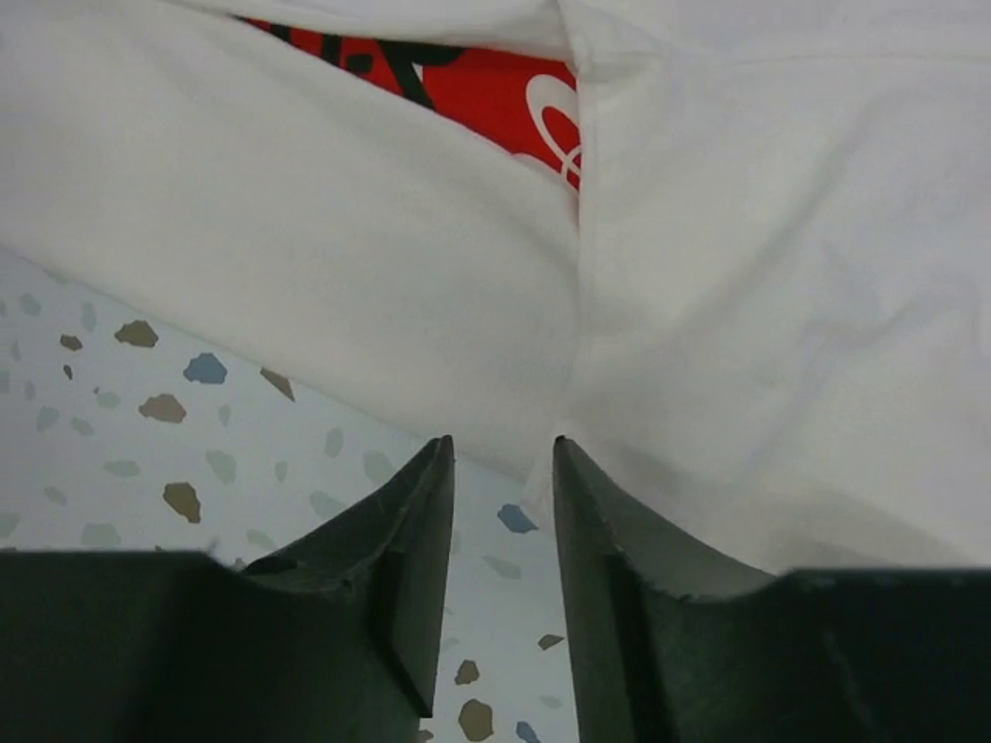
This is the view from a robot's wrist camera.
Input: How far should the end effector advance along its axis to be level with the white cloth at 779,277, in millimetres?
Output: Something like 66 millimetres.
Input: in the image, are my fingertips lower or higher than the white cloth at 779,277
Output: In the image, the fingertips appear lower than the white cloth at 779,277.
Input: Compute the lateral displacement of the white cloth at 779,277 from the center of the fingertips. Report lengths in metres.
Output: From here, 0.087 metres right.
